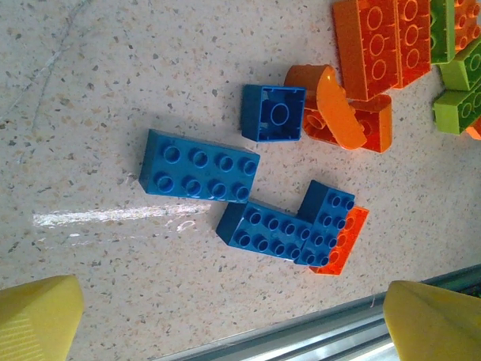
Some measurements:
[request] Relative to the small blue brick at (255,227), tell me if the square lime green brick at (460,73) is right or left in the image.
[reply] right
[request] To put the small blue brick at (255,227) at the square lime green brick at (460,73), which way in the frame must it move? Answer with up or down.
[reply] up
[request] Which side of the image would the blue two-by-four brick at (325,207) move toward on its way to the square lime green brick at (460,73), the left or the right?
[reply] right
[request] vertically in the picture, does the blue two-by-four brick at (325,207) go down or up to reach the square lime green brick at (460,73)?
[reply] up
